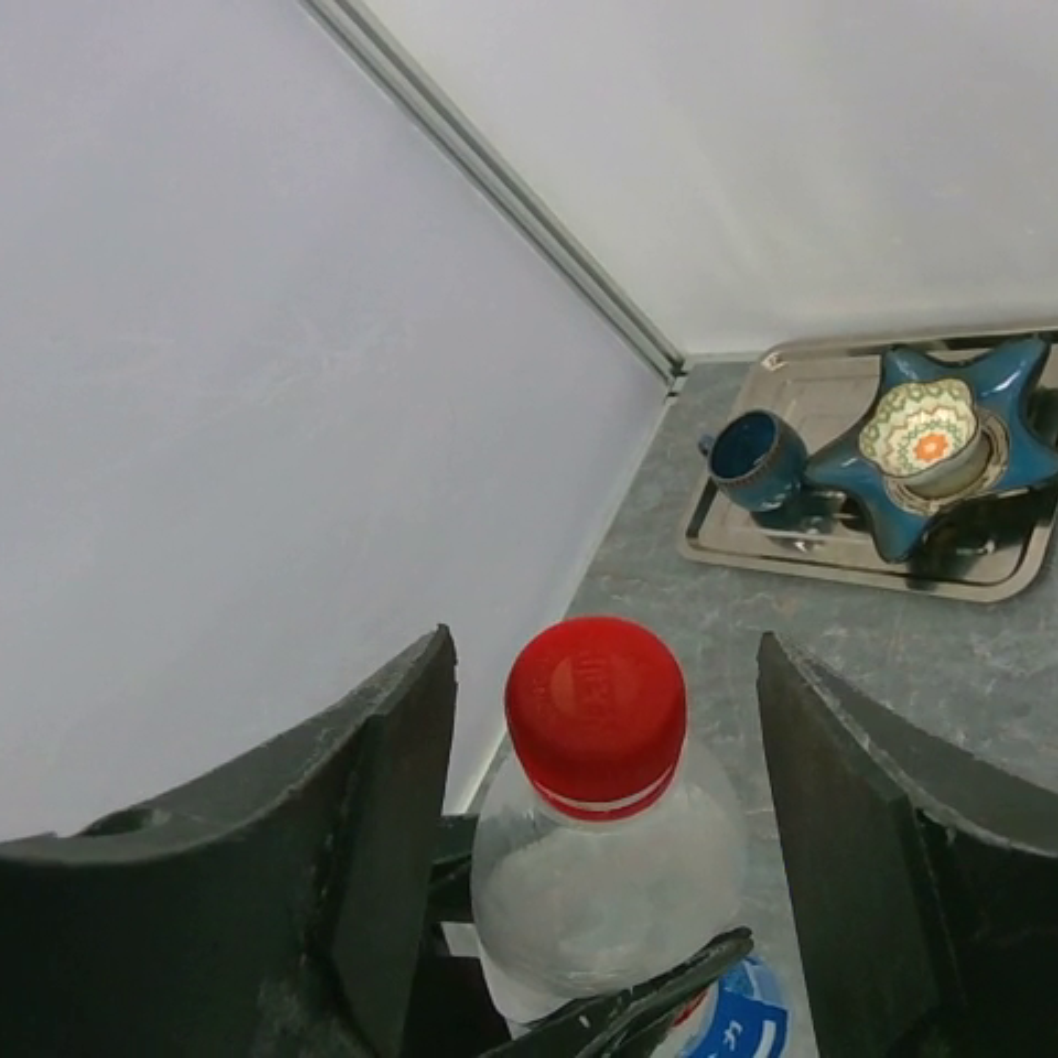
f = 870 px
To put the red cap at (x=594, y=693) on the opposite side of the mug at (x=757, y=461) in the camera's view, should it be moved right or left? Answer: right
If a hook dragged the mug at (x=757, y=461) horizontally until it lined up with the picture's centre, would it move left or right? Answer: left
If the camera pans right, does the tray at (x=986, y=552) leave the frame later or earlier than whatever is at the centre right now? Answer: later
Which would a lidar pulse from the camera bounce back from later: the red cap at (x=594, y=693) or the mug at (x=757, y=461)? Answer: the mug
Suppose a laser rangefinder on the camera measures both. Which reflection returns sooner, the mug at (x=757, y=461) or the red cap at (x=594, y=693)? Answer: the red cap
